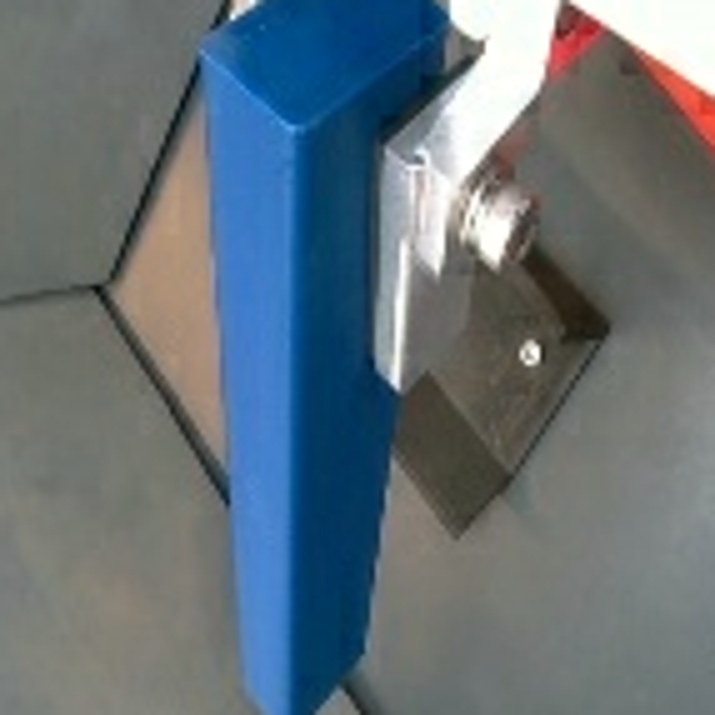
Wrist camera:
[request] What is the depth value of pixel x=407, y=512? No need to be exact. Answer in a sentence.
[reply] From the lens, pixel x=407, y=512 is about 46 centimeters away.
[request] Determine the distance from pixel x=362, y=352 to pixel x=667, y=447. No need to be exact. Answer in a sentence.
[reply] A string stretched from pixel x=362, y=352 to pixel x=667, y=447 would measure 28 centimeters.
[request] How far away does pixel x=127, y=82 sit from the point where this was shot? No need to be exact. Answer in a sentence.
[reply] The camera depth at pixel x=127, y=82 is 52 centimeters.
